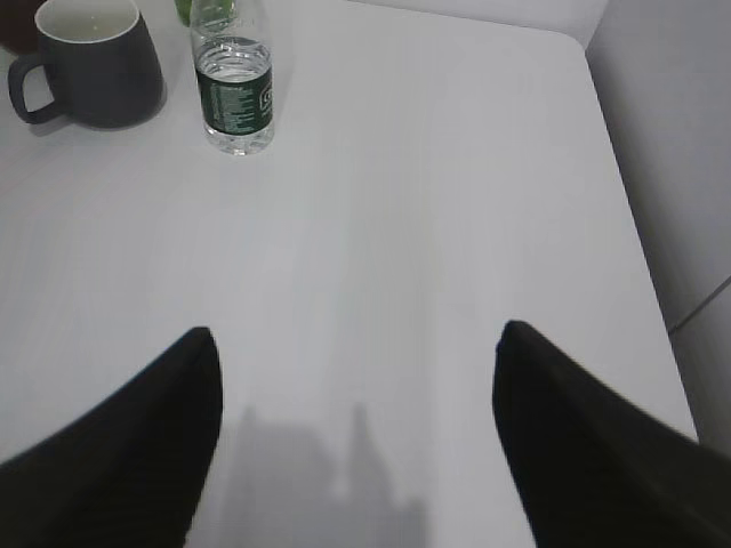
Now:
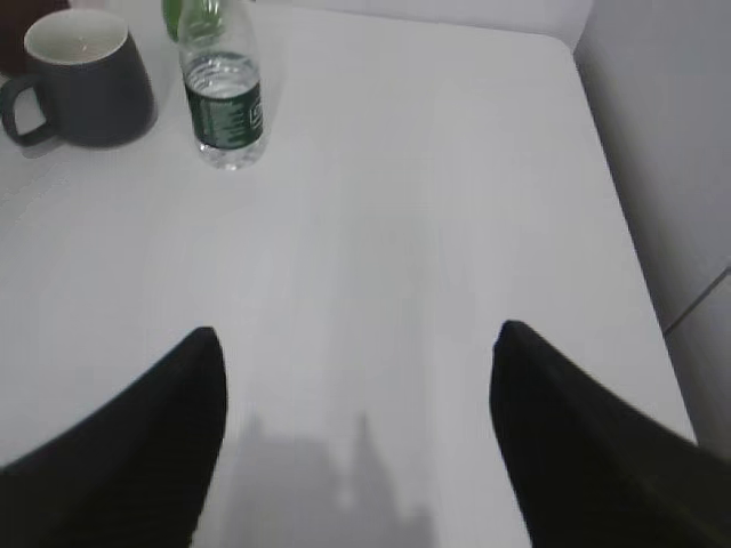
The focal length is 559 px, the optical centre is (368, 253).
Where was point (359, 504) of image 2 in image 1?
[355, 495]
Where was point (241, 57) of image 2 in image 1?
[253, 43]
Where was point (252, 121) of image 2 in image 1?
[262, 107]
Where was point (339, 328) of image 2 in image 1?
[342, 318]
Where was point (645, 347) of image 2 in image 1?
[650, 350]
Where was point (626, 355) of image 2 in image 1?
[630, 357]
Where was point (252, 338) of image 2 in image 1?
[255, 325]
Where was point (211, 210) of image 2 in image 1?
[217, 196]
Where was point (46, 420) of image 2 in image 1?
[45, 399]
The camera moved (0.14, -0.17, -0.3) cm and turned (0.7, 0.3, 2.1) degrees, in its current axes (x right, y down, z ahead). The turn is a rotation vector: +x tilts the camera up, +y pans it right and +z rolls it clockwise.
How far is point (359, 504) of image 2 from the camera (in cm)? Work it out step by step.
In image 1: (355, 495)
Lens distortion: small
With the camera's turn undone = (355, 495) rotated by (-0.7, -0.3, -2.1) degrees = (361, 504)
Shift in x = 361 - 359 = 2 px, too small to triangulate
Depth ≈ 32.2 cm
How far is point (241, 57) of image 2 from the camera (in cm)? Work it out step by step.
In image 1: (253, 43)
Lens distortion: small
With the camera's turn undone = (253, 43) rotated by (-0.7, -0.3, -2.1) degrees = (243, 55)
Shift in x = 243 - 241 = 2 px, too small to triangulate
Depth ≈ 41.2 cm
